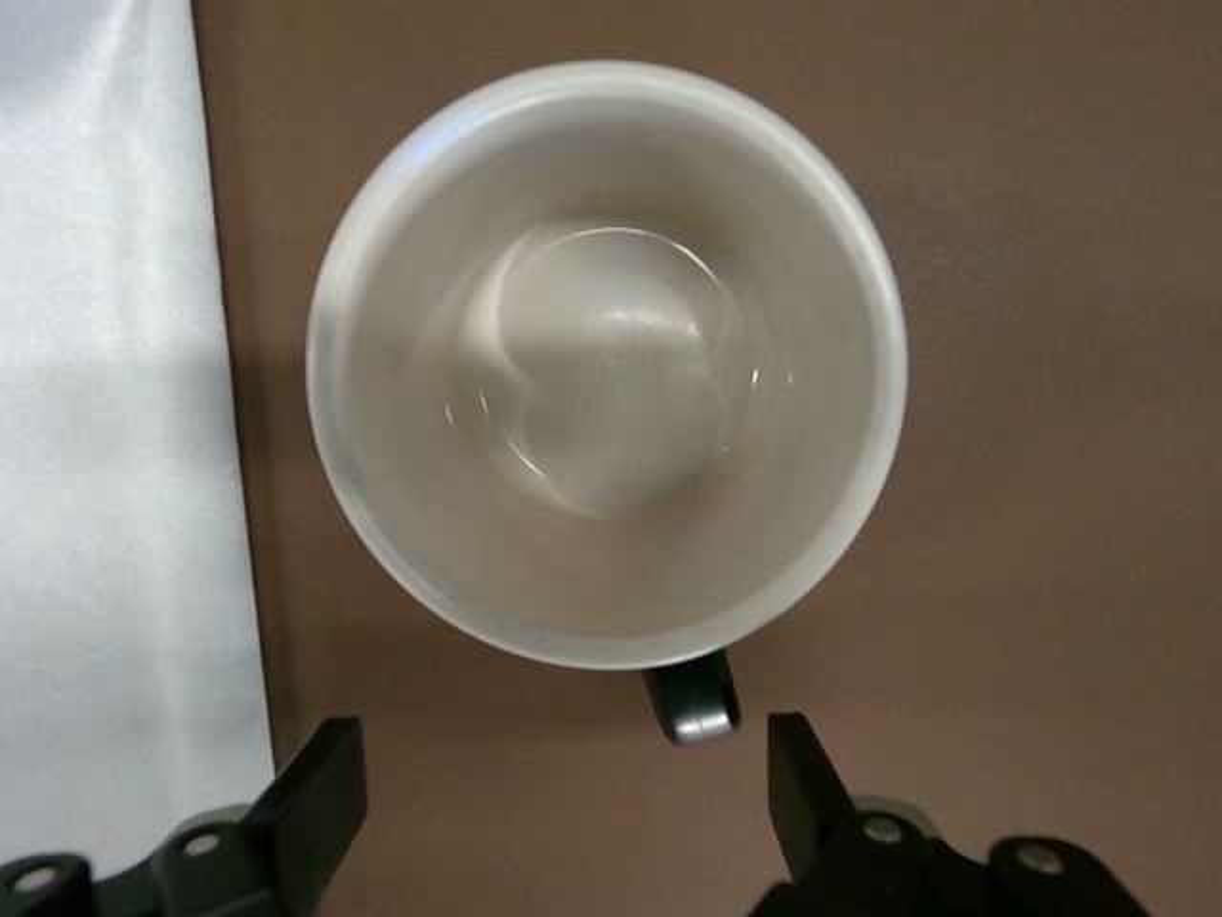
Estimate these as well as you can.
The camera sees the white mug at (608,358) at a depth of 19.3 centimeters.
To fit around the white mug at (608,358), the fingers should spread 11.8 centimeters.
